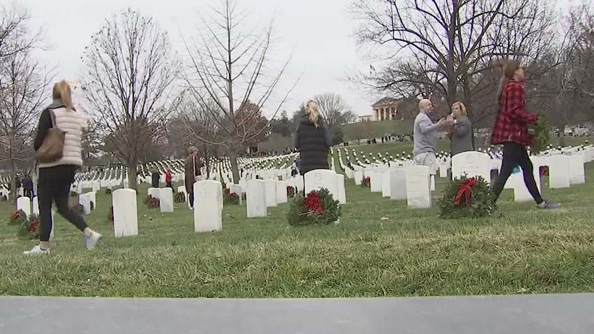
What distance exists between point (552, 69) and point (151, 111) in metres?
17.8

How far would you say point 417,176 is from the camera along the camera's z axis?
918cm

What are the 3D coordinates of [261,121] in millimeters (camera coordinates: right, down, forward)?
(-1732, -2181, 27724)

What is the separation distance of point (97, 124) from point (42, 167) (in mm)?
22216

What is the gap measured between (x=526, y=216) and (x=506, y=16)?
793 inches

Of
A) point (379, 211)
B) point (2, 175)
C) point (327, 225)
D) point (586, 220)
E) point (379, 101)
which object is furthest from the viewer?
point (2, 175)

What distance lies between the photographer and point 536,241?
4996 mm

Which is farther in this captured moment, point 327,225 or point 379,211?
point 379,211

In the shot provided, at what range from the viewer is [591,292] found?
13.4 feet

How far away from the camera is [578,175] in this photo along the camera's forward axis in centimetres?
1397

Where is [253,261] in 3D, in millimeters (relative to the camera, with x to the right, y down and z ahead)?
(-383, 831, 5101)

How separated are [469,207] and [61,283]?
450cm

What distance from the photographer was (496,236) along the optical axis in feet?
17.3

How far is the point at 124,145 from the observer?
90.1 ft

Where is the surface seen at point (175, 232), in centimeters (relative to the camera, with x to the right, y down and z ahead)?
(-191, 104, 908)

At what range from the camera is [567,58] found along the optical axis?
24072mm

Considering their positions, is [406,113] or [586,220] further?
[406,113]

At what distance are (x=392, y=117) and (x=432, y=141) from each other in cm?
4571

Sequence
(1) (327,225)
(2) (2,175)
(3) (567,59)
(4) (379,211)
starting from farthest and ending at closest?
(2) (2,175) > (3) (567,59) > (4) (379,211) > (1) (327,225)

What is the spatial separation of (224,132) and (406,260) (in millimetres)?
22054

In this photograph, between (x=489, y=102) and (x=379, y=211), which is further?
(x=489, y=102)

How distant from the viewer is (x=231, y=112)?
2260 cm

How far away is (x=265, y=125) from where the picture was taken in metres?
26.2
